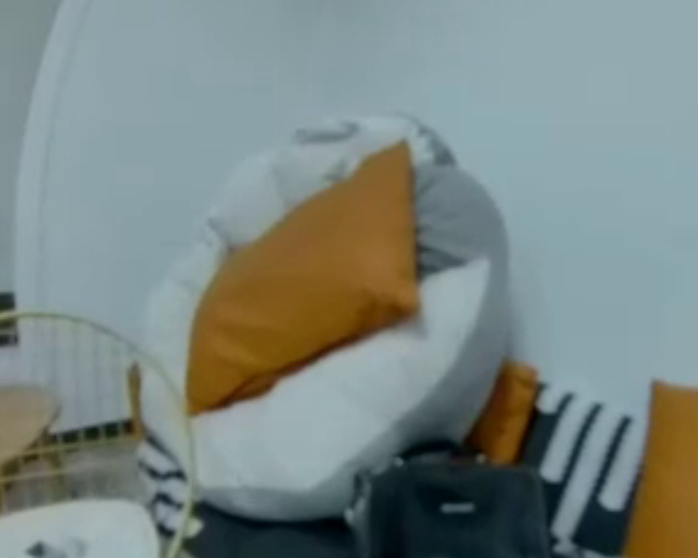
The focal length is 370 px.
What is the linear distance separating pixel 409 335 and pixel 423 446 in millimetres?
166

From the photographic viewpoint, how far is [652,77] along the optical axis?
0.57 metres

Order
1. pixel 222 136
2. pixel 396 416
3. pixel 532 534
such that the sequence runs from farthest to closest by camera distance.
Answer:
pixel 222 136, pixel 396 416, pixel 532 534

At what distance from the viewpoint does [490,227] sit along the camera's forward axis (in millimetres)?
543

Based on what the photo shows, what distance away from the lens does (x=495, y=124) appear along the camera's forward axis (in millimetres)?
881

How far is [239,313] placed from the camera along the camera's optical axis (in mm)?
635

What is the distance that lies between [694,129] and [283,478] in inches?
35.98

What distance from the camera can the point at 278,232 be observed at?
27.58 inches

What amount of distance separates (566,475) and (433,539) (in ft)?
1.19

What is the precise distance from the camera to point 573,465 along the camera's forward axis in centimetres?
52.6

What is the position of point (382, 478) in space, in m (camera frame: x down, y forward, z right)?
(0.222, 0.390, 0.025)

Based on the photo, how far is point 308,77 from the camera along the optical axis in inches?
64.97

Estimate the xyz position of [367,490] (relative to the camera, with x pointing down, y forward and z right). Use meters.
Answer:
(0.230, 0.379, 0.006)

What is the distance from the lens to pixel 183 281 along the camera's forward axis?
0.91 m

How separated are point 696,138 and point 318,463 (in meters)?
0.84

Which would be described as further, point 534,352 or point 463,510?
point 534,352

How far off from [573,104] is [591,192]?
222 mm

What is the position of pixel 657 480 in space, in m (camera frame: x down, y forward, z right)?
(0.277, 0.344, 0.421)

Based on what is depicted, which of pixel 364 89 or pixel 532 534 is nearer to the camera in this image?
pixel 532 534

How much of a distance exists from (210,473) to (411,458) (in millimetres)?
352

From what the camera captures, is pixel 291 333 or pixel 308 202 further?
pixel 308 202

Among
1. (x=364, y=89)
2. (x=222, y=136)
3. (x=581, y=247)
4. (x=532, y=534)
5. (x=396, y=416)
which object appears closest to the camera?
(x=532, y=534)

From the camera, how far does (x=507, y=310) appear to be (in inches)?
20.65
